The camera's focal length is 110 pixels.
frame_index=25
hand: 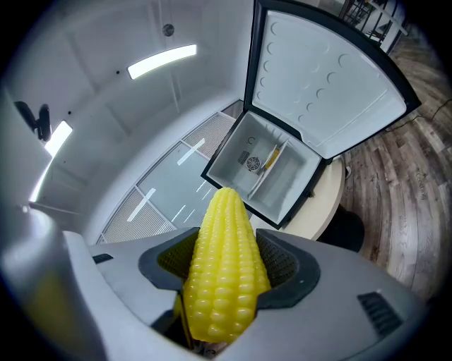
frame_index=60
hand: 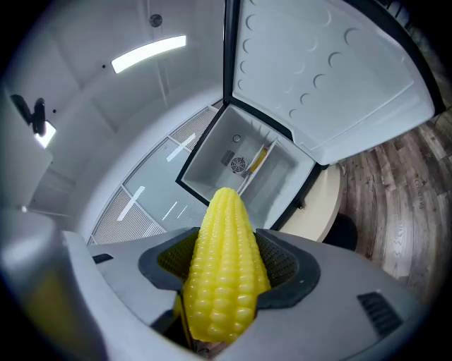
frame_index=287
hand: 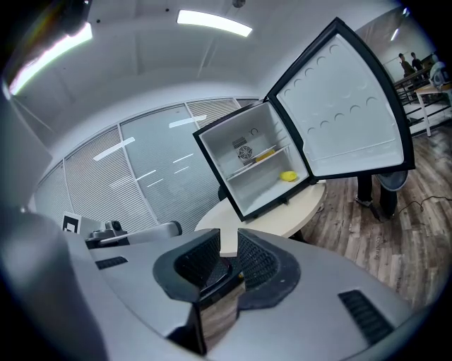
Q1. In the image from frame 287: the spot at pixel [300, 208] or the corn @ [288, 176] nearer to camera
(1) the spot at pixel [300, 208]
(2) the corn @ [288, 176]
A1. 1

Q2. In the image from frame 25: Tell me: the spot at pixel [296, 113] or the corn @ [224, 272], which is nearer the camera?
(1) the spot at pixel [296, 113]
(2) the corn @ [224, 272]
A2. 2

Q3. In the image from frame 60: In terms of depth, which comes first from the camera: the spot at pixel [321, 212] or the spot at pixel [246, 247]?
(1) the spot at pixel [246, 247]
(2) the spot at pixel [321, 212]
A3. 1

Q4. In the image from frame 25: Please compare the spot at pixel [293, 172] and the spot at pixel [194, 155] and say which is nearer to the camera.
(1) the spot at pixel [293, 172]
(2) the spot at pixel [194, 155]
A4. 1

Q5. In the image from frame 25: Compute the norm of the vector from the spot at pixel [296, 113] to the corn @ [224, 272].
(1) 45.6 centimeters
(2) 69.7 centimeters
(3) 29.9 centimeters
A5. 1

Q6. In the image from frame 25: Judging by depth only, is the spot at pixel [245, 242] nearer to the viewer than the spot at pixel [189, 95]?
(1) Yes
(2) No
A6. 1

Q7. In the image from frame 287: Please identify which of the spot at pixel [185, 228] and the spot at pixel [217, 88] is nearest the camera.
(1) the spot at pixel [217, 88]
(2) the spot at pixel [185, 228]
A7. 2

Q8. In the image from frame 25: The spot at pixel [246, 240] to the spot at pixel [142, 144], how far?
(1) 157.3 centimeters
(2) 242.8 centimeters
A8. 2

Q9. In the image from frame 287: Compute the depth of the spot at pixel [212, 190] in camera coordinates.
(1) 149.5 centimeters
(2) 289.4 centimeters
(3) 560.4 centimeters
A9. 1

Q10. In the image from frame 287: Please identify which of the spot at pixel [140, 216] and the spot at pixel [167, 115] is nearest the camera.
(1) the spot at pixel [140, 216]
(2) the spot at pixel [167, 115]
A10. 1

